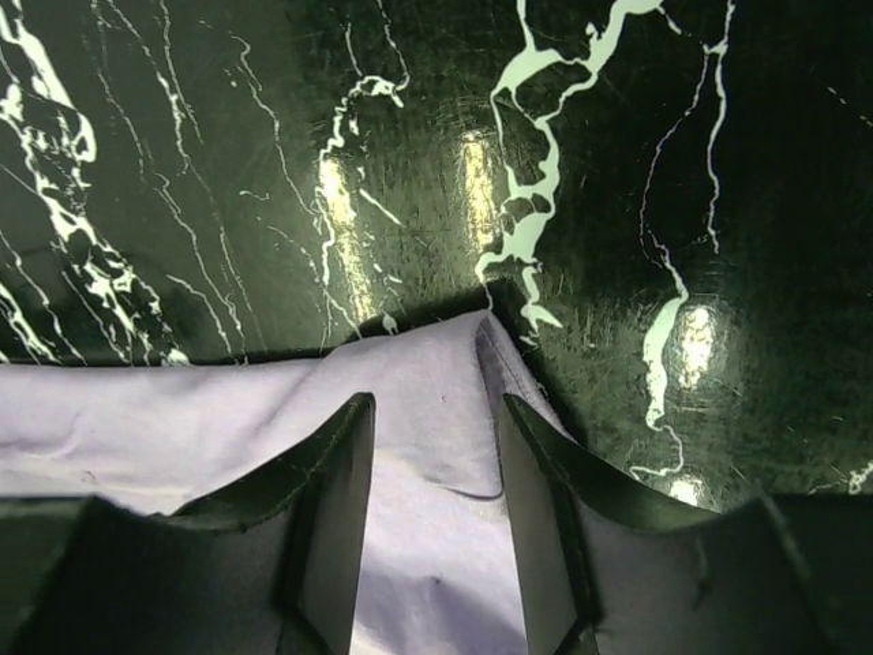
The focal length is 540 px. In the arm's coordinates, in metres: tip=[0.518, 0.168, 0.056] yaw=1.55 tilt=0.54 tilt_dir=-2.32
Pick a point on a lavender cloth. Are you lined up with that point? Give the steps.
Lavender cloth: at (150, 440)
Spot straight below the gripper: (467, 360)
Gap right in the picture ≈ -0.208 m
Gap up in the picture ≈ -0.118 m
Picture right, in the arm's axes = (cos(yaw), sin(yaw)) = (cos(1.55), sin(1.55)) = (0.021, 1.000)
Picture up, in the arm's axes = (-sin(yaw), cos(yaw)) = (-1.000, 0.021)
Move = gap right × picture right + gap up × picture up = -0.208 × (0.021, 1.000) + (-0.118) × (-1.000, 0.021) = (0.114, -0.210) m
Goal = tip + move = (0.518, 0.168) + (0.114, -0.210) = (0.632, -0.042) m
Distance to move = √(0.114² + (-0.210)²) = 0.239 m
Lined up (within 0.02 m)? 0.239 ≥ 0.02, so no
